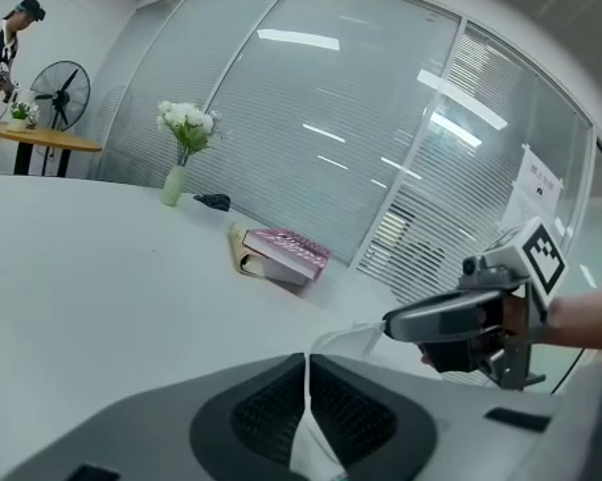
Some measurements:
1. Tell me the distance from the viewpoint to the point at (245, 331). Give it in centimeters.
About 22.9 cm from the camera.
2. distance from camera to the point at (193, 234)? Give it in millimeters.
Estimated at 442 mm.
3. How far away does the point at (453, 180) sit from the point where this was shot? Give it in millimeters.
755 mm from the camera.
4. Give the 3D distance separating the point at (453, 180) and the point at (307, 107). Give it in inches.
Looks like 29.7 in.
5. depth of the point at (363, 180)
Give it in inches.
Somewhere near 33.5 in.
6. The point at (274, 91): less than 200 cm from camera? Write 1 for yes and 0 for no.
1
